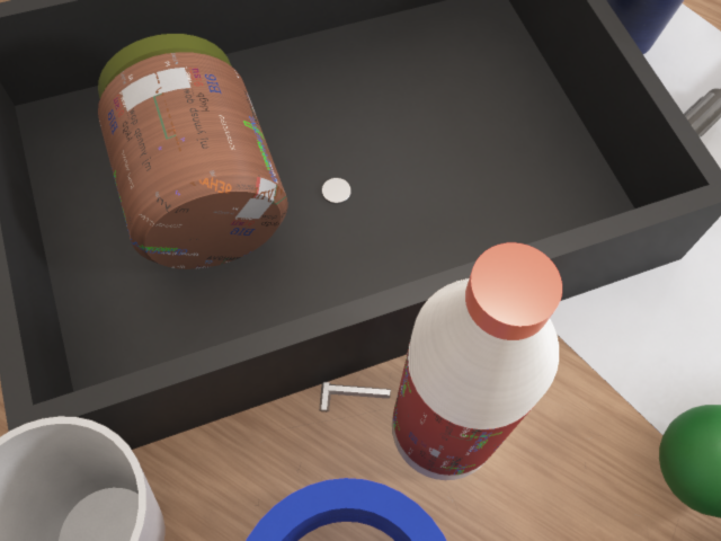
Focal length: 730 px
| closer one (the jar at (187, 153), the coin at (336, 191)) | The jar |
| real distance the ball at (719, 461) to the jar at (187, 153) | 0.302 m |
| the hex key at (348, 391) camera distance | 0.408 m |
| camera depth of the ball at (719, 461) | 0.346 m |
